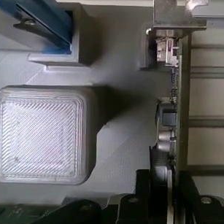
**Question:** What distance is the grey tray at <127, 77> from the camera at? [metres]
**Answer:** 0.218 metres.

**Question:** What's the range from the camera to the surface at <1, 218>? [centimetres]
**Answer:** 21.8 centimetres.

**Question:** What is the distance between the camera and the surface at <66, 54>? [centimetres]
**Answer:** 18.4 centimetres.

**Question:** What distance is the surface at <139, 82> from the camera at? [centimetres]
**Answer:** 21.8 centimetres.

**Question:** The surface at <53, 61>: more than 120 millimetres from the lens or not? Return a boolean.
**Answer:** True

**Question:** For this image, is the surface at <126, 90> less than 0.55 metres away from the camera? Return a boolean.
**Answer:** True

